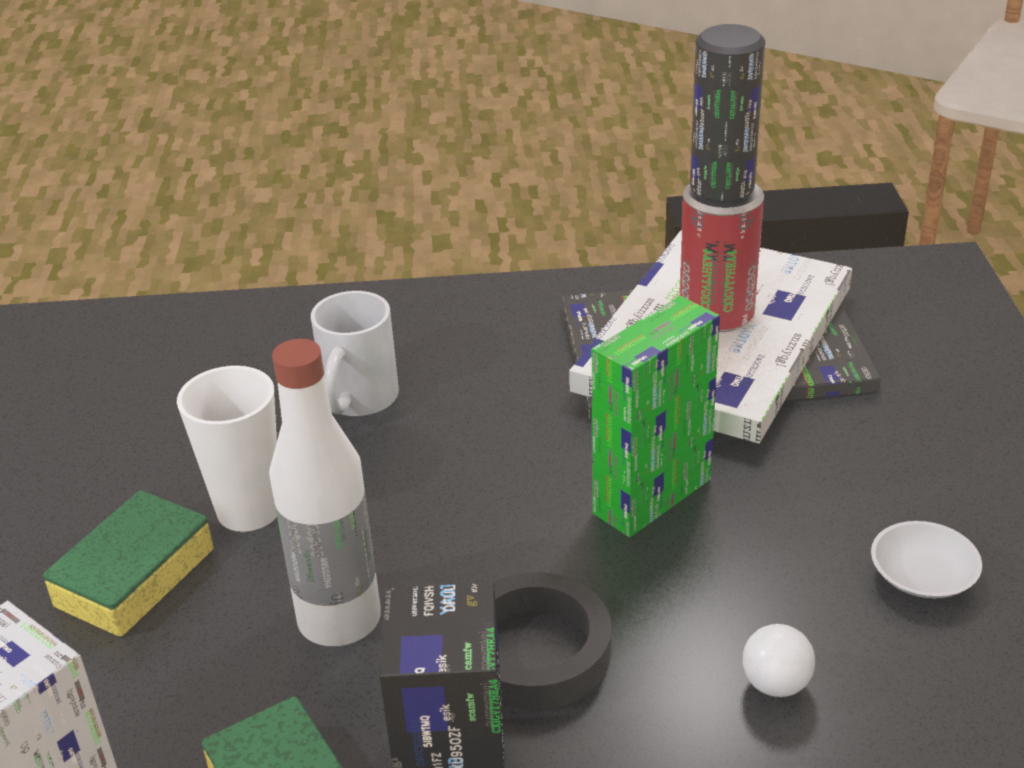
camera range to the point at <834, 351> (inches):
47.9
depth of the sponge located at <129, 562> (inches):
39.8
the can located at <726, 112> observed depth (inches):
42.8
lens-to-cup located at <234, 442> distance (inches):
40.1
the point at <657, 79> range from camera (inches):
140.7
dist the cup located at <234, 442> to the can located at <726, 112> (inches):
17.7
